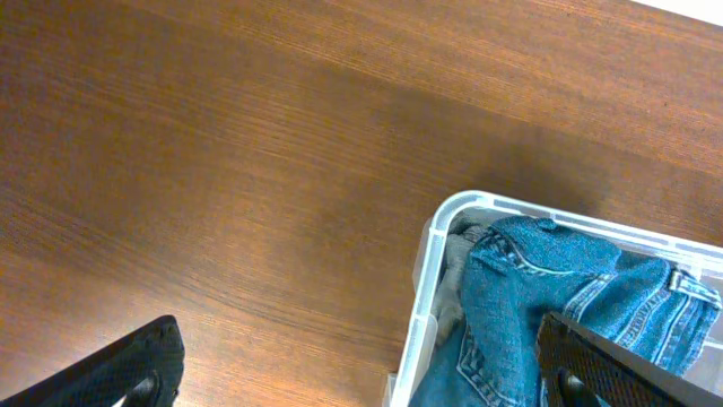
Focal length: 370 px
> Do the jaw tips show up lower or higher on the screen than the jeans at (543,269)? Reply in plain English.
The jaw tips are lower in the 2D image.
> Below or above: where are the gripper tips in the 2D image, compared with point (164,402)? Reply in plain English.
The gripper tips appear above point (164,402) in the 2D image.
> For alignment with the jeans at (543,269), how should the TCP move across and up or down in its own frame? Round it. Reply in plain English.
The sideways and vertical offset from the gripper's axis to the jeans at (543,269) is 5 in to the right and 3 in down.
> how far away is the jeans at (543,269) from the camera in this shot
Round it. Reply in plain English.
Looks like 10 in.
